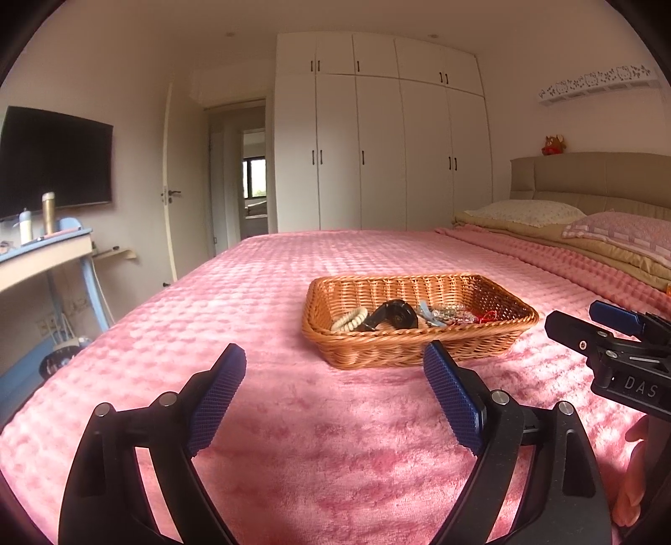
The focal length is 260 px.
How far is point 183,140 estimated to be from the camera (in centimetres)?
192.2

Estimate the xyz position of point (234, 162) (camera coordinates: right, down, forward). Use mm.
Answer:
(-1558, -1783, 3484)

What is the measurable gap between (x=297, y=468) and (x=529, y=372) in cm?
27.3

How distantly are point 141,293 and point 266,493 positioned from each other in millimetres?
2028

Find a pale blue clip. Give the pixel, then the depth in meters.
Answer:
(429, 315), 0.351 meters

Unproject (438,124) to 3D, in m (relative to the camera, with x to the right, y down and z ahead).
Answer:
(0.954, -1.414, 1.939)

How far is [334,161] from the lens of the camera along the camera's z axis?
78.98 inches

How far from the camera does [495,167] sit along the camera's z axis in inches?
79.55

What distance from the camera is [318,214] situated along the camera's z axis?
212.6 cm

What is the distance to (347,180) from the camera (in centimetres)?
206.0

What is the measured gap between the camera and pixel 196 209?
8.021 ft

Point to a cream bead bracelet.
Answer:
(349,320)

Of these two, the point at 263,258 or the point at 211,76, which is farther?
the point at 211,76

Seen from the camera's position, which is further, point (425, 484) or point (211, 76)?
point (211, 76)

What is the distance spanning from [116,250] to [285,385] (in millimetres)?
1778

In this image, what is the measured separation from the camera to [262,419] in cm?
19.9

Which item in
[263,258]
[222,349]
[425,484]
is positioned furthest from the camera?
[263,258]

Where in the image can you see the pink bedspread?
[294, 440]

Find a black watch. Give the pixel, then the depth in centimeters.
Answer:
(394, 315), 32.2 centimeters

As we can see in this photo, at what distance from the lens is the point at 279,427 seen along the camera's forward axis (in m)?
0.19

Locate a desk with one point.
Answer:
(38, 256)

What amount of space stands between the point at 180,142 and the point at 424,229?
2450 millimetres

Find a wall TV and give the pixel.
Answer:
(55, 157)
